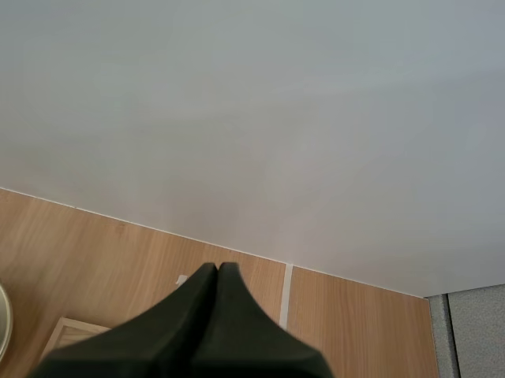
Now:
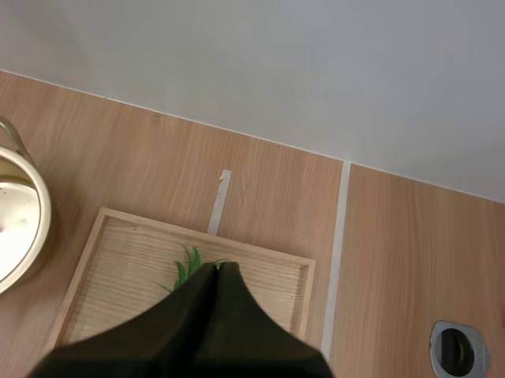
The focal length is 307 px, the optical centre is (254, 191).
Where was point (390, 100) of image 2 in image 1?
[313, 230]
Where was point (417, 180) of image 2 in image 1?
[349, 280]
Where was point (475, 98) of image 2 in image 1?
[373, 234]
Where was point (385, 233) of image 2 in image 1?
[323, 330]
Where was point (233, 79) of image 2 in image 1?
[190, 208]
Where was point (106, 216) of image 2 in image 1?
[64, 326]
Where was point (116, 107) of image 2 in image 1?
[84, 217]
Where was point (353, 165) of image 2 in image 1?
[294, 268]
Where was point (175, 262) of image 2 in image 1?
hidden
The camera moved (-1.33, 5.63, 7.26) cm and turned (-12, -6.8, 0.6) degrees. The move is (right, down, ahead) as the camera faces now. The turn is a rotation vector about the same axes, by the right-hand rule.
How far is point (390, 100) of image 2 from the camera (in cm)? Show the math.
In image 1: (313, 230)
Lens distortion: small
With the camera's turn undone = (313, 230) rotated by (12, 6.8, -0.6) degrees = (352, 165)
Disparity in y = 165 − 100 = 65 px
Pixels from centre = 165 − 191 = -26 px
Depth = (focal length × move down − pixels from centre × move ahead) ÷ disparity = (307 × 5.63 − (-26) × 7.26) ÷ 65 = (1728.41 − (-188.76)) ÷ 65 = 1917.17 ÷ 65 = 29.5 cm
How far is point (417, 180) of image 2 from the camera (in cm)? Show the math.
In image 1: (349, 280)
Lens distortion: small
With the camera's turn undone = (349, 280) rotated by (12, 6.8, -0.6) degrees = (387, 215)
Disparity in y = 215 − 180 = 35 px
Pixels from centre = 215 − 191 = 24 px
Depth = (focal length × move down − pixels from centre × move ahead) ÷ disparity = (307 × 5.63 − 24 × 7.26) ÷ 35 = (1728.41 − 174.24) ÷ 35 = 1554.17 ÷ 35 = 44.4 cm
